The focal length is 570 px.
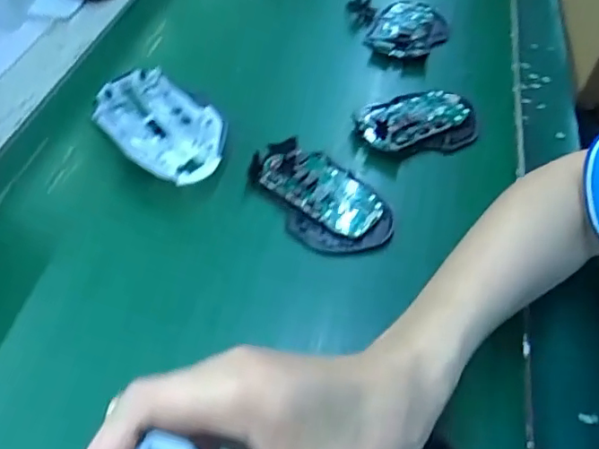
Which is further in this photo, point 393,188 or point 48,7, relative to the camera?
point 48,7

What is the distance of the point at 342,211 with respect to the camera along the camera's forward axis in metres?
0.414

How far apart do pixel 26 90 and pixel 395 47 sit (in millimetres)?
339

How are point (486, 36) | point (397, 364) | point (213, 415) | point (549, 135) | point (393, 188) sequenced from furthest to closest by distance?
point (486, 36)
point (549, 135)
point (393, 188)
point (397, 364)
point (213, 415)

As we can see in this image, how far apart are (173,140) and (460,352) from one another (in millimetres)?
293

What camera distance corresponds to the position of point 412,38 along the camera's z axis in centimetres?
55.2

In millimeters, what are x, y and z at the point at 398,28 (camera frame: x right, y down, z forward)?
(102, -200, 567)

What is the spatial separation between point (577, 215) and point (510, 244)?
0.058 meters

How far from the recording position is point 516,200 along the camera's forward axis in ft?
1.164

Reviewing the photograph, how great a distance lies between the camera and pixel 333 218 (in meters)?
0.410

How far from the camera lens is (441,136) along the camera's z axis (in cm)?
47.2

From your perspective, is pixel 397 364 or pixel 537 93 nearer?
pixel 397 364

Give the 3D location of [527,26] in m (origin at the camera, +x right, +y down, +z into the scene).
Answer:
(0.242, -0.210, 0.585)

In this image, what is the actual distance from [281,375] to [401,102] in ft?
1.148

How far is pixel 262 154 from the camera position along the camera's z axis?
0.447m

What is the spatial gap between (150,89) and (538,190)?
301 mm

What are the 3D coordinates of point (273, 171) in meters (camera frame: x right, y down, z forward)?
(-0.018, -0.040, 0.422)

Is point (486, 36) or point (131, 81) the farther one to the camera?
point (486, 36)

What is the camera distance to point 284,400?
0.196 m

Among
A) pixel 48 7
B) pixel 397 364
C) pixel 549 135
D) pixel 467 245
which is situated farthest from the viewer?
pixel 48 7

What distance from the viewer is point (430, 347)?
9.63 inches

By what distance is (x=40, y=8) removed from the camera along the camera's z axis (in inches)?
22.81
